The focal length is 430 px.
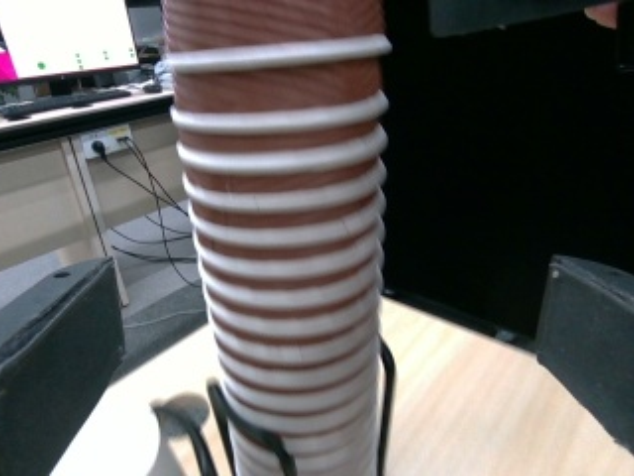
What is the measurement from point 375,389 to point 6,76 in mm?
1768

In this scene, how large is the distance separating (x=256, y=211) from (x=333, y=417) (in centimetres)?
11.1

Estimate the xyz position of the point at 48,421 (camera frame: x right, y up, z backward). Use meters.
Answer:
(-0.041, -0.028, -0.063)

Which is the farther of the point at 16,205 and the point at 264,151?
the point at 16,205

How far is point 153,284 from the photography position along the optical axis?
1775 mm

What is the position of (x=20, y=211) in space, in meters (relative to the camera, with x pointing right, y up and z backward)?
(-0.919, 0.083, -1.281)

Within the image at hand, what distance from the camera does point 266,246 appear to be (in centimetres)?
16.2

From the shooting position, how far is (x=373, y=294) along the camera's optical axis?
0.196 m

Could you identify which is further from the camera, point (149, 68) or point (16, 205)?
point (149, 68)

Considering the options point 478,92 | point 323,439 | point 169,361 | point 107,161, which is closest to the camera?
point 323,439

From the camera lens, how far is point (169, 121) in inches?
61.77

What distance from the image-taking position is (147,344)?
1.447m

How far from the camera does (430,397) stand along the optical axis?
376 mm

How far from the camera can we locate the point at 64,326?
2.67 inches

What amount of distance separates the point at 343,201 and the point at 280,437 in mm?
119

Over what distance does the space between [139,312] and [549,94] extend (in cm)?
147.7

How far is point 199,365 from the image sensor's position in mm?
422
